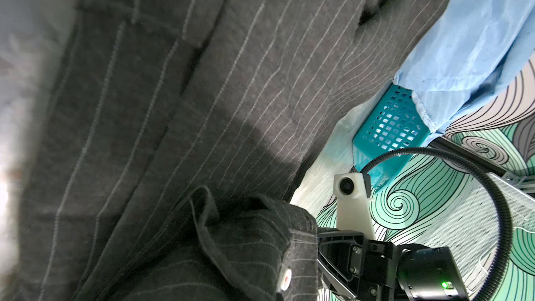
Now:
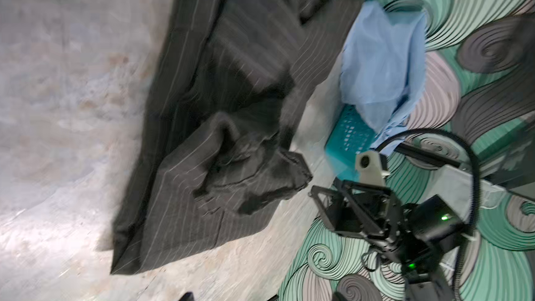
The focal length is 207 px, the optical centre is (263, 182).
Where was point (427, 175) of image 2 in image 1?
[460, 177]
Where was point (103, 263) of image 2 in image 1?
out of view
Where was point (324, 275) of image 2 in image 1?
hidden
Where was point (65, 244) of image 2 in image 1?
out of view
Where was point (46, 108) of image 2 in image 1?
out of view
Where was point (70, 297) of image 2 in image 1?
out of view
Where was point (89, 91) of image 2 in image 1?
out of view
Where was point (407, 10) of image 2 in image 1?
out of view
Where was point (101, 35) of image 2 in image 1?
out of view
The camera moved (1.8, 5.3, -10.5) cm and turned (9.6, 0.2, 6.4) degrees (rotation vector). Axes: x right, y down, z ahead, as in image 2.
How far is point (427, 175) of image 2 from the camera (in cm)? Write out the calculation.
Match in image 1: (460, 177)
Lens distortion: small
With the camera's turn undone = (460, 177) rotated by (-9.6, -0.2, -6.4) degrees = (459, 190)
Shift in x = 459 - 427 = 32 px
Pixels from centre = 459 - 263 = 196 px
Depth = (focal length × move right - pixels from centre × move ahead) / shift = (207 × 1.8 - 196 × (-10.5)) / 32 = (372.6 - (-2058)) / 32 = 2430.6 / 32 = 76.0 cm
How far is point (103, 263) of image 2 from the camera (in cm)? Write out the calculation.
Match in image 1: out of view, so can't triangulate
Estimated depth ≈ 19.1 cm
